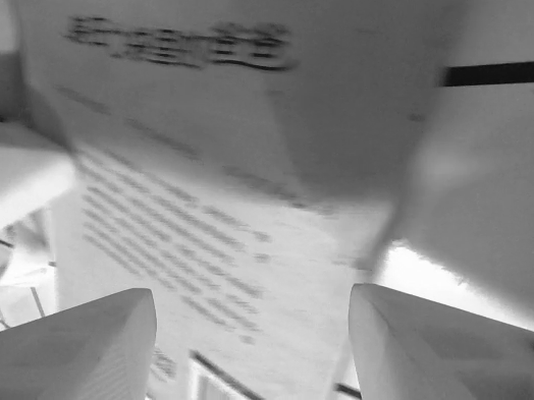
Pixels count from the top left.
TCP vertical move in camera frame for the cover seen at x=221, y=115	up
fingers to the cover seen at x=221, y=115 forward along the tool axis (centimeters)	3.4
